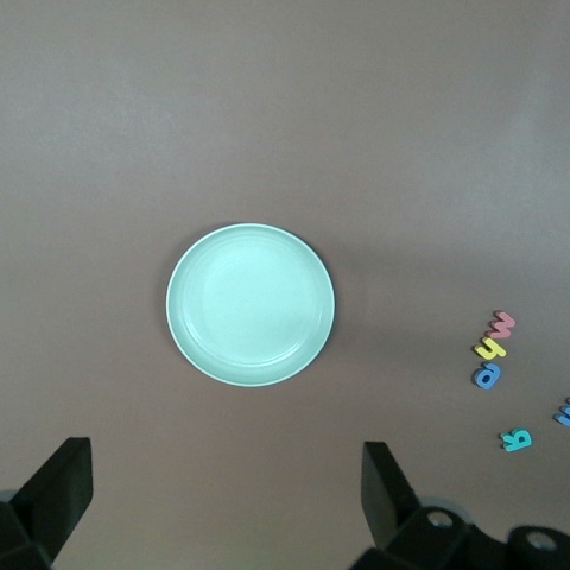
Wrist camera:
1. How much up-down offset separates the green plate located at <249, 306> from the TCP's approach line in the tool frame?
up 0.006 metres
2. how far ahead of the gripper tips is the green plate located at <249, 306> along its axis
A: 0.407 metres B: 0.209 metres
A
